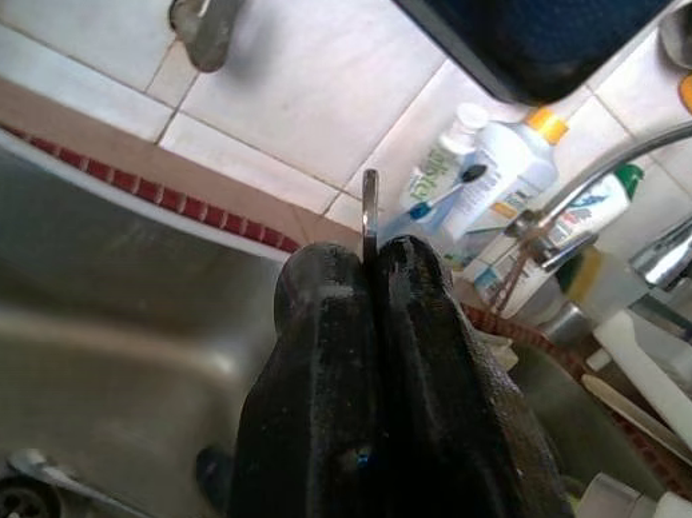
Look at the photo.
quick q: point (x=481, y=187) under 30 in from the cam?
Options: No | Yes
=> Yes
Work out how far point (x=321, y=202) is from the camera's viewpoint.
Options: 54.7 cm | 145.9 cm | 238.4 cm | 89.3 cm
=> 54.7 cm
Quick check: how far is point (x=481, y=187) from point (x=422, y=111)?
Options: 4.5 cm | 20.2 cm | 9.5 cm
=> 9.5 cm
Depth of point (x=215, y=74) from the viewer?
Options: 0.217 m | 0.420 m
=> 0.420 m
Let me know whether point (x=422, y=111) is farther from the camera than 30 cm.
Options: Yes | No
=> Yes
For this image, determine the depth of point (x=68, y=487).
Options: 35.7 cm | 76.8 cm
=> 35.7 cm
